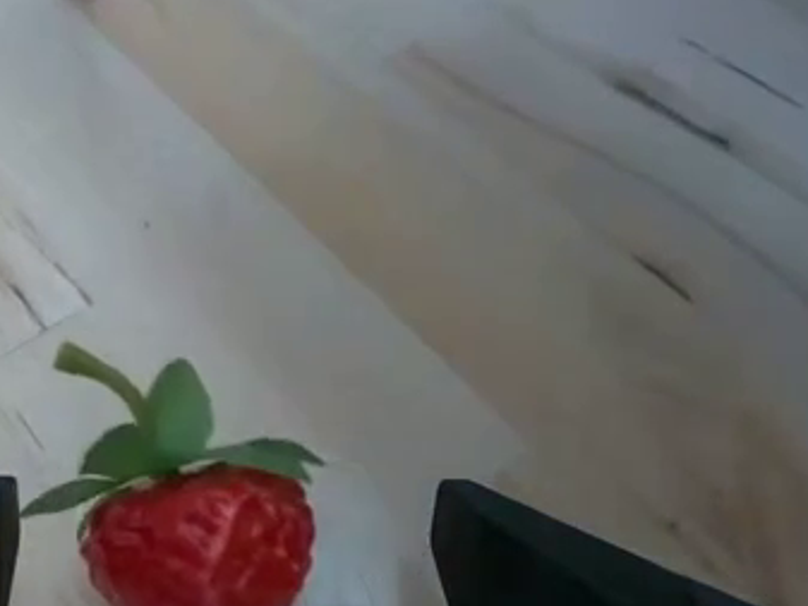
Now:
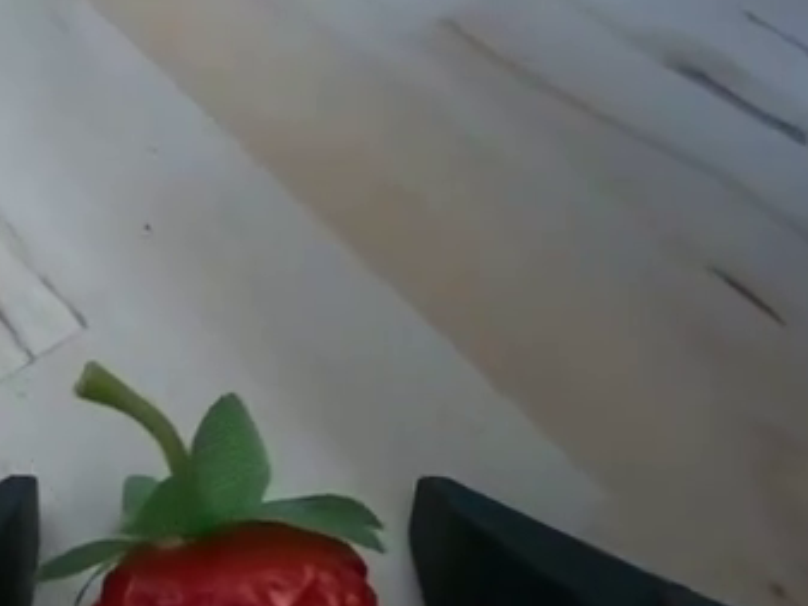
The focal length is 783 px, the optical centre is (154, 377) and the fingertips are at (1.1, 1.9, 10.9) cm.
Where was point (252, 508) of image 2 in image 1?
[203, 451]
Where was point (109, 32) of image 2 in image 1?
[122, 63]
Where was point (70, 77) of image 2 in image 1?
[87, 101]
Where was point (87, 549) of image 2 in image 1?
[78, 482]
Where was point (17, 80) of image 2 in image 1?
[42, 102]
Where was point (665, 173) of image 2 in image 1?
[601, 178]
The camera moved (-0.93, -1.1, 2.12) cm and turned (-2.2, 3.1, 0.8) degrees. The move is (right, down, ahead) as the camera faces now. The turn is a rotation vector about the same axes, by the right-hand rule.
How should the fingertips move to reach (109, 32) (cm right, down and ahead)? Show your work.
In image 1: (122, 63)
Lens distortion: small
Corrected for the turn = (122, 63) rotated by (2.2, -3.1, -0.8) degrees = (74, 27)
Shift in x = 74 − 109 = -35 px
Pixels from centre = 74 − 154 = -80 px
Depth = (focal length × move right − pixels from centre × move ahead) / shift = (783 × (-0.93) − (-80) × 2.12) / (-35) = (-728.19 − (-169.6)) / (-35) = -558.59 / (-35) = 16.0 cm
Right of the camera = (x − centre x) × depth / focal length = (109 − 154) × 16.0 / 783 = -0.9 cm
Down from the camera = (y − centre y) × depth / focal length = (32 − 377) × 16.0 / 783 = -7.0 cm
Offset = (right, down, depth) − fingertips = (-0.9, -7.0, 16.0) − (1.1, 1.9, 10.9) = (-2.0, -8.9, 5.1) cm
Between the fingers? no
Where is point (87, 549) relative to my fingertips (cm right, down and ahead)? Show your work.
In image 1: (78, 482)
Lens distortion: small
Corrected for the turn = (78, 482) rotated by (2.2, -3.1, -0.8) degrees = (37, 453)
Shift in y = 453 − 549 = -96 px
Pixels from centre = 453 − 377 = 76 px
Depth = (focal length × move down − pixels from centre × move ahead) / shift = (783 × (-1.1) − 76 × 2.12) / (-96) = (-861.3 − 161.12) / (-96) = -1022.42 / (-96) = 10.7 cm
Right of the camera = (x − centre x) × depth / focal length = (87 − 154) × 10.7 / 783 = -0.9 cm
Down from the camera = (y − centre y) × depth / focal length = (549 − 377) × 10.7 / 783 = 2.4 cm
Offset = (right, down, depth) − fingertips = (-0.9, 2.4, 10.7) − (1.1, 1.9, 10.9) = (-2.0, 0.5, -0.2) cm
Between the fingers? yes
